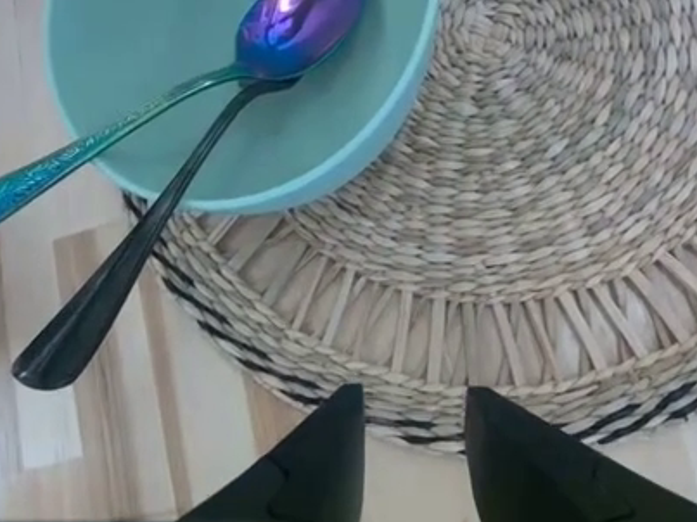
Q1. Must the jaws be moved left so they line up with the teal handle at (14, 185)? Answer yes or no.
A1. yes

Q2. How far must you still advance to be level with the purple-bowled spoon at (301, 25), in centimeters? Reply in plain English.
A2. Counting only the direction the gripper points, the purple-bowled spoon at (301, 25) is ahead of the jaw tips by 15.5 cm.

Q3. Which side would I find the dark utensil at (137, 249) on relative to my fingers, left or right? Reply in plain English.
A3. Relative to the gripper, the dark utensil at (137, 249) is on the left.

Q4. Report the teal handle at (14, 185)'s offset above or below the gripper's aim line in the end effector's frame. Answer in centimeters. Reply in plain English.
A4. The up/down move of the end effector in its own frame that lines it up with the teal handle at (14, 185) is 3.0 cm up.

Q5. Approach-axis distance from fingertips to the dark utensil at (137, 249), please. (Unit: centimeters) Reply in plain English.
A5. Counting only the direction the gripper points, the dark utensil at (137, 249) is ahead of the jaw tips by 7.3 cm.

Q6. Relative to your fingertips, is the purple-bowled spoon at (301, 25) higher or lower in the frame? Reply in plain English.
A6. In the frame, the purple-bowled spoon at (301, 25) appears higher than the fingertips.

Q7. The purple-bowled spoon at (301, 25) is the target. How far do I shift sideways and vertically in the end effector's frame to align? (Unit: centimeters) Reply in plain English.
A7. Aligning the claw with the purple-bowled spoon at (301, 25) in the gripper frame takes 3.6 cm left and 8.5 cm up.

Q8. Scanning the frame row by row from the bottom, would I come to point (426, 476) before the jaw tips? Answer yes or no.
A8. Yes.

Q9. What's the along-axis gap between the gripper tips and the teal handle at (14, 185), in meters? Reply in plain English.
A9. Only counting the approach direction, the teal handle at (14, 185) is forward of the fingertip plane by 0.093 m.

